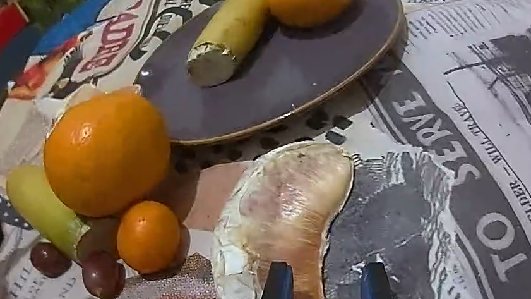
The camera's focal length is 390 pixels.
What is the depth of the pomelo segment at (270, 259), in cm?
15.1
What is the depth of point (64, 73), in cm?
32.4
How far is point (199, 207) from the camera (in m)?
0.189
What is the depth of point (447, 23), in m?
0.228
